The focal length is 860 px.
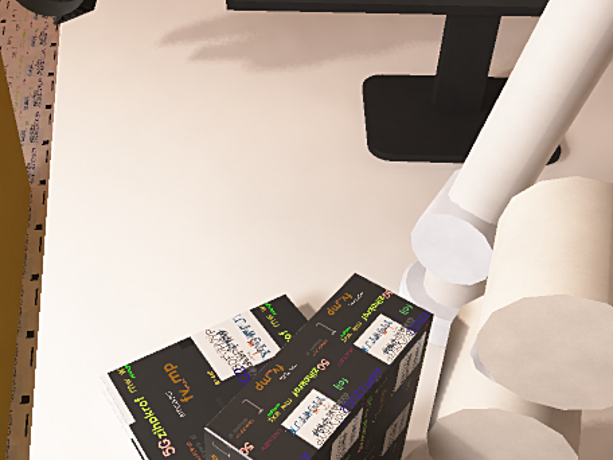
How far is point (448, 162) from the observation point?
3.270ft

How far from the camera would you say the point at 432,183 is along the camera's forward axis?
0.97 metres

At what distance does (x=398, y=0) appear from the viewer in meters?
0.95

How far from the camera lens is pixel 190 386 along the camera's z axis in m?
0.72

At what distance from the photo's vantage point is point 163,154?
3.243ft

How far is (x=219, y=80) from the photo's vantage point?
1106mm

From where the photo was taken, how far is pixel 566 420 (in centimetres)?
51.0

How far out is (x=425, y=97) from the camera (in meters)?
1.08

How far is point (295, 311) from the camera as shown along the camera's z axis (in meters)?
0.79
